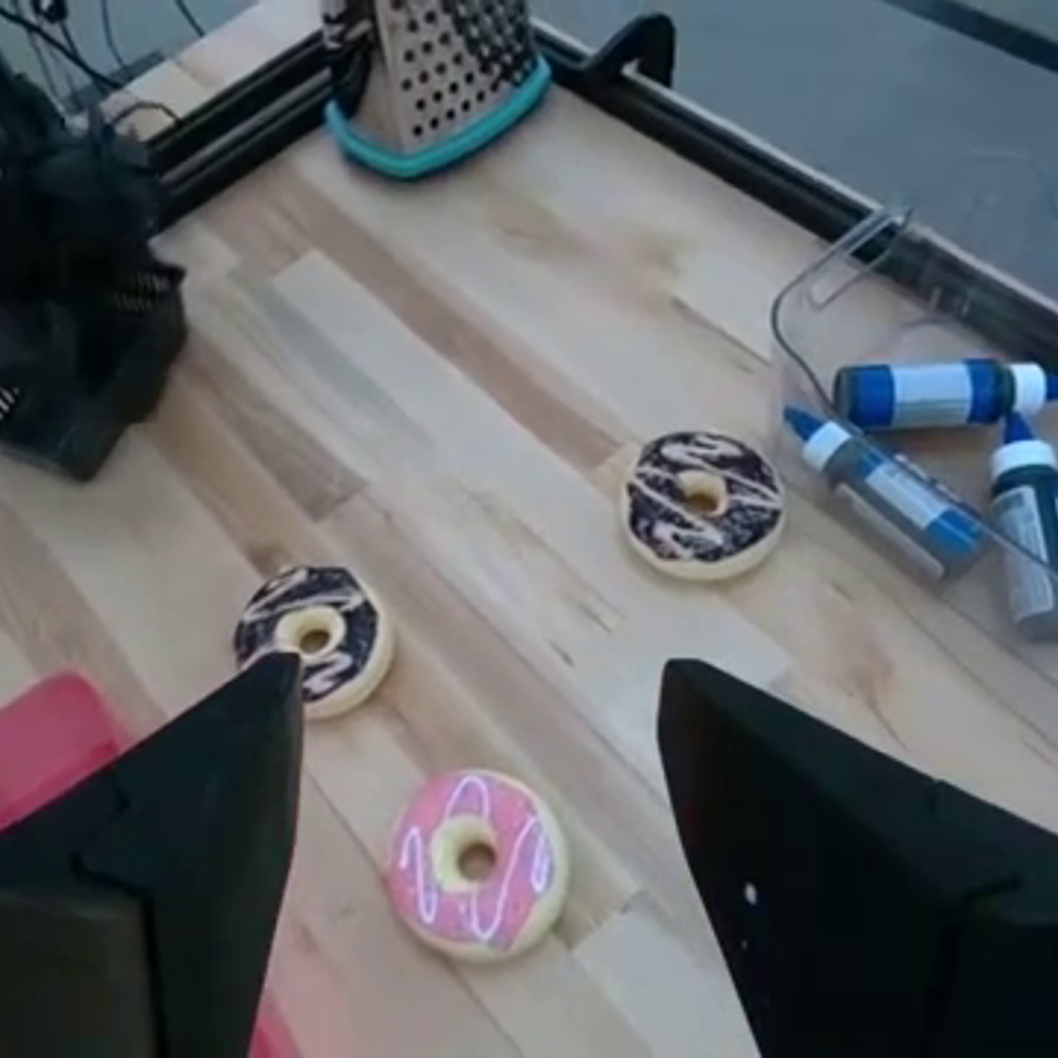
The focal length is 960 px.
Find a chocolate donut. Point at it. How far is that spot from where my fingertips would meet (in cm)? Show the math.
Where the fingertips would meet: at (488, 696), depth ≈ 10.9 cm
Chocolate donut: at (703, 501), depth ≈ 50.2 cm
Forward = object depth − fingertip depth = 50.2 − 10.9 = 39.3 cm
Right of the fingertips ≈ 15.2 cm
Down from the fingertips ≈ -3.6 cm
Total distance = √(forward² + right² + down²) = √(39.3² + 15.2² + (-3.6)²) = 42.3 cm
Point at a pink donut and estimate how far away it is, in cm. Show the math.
Pixel: (483, 921)
Edges: (476, 771), (476, 959)
Apparent size = 959 − 771 = 188 px
Actual size ≈ 8.0 cm
Depth = focal length × actual size ÷ apparent size = 960 × 8.0 ÷ 188 = 40.9 cm
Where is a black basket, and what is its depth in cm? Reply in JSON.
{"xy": [57, 421], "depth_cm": 58.4}
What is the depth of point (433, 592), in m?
0.524
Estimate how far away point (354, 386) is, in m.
0.608
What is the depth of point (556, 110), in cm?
70.3
